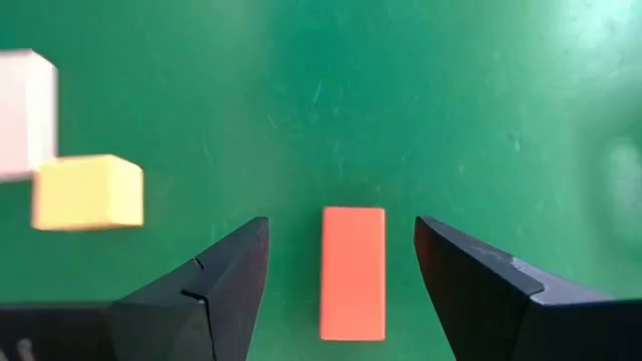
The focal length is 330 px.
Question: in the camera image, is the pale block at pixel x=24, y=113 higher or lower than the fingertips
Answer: In the camera image, the pale block at pixel x=24, y=113 appears higher than the fingertips.

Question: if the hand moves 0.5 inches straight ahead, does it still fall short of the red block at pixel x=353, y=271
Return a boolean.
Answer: true

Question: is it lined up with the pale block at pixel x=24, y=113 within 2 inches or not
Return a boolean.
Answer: false

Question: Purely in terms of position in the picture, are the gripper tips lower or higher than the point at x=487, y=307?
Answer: The gripper tips are higher in the picture.

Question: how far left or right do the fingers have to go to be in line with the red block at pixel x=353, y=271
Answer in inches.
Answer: 0.2 inches to the right, more or less.

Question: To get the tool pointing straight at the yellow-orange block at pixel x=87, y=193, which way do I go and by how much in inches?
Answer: Move 4.3 inches to the left and 0.1 inches up.

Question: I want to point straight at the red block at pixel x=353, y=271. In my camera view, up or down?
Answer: It has to go down to point at the red block at pixel x=353, y=271.

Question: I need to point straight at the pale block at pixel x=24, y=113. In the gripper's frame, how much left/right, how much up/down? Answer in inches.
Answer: To center the pale block at pixel x=24, y=113 on the tool axis, the gripper moves 6.0 inches to the left and 1.2 inches up.

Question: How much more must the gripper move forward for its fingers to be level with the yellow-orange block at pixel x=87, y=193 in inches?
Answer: 1.1 inches.

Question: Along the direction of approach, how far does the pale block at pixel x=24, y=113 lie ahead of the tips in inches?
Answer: Around 2.3 inches to go.

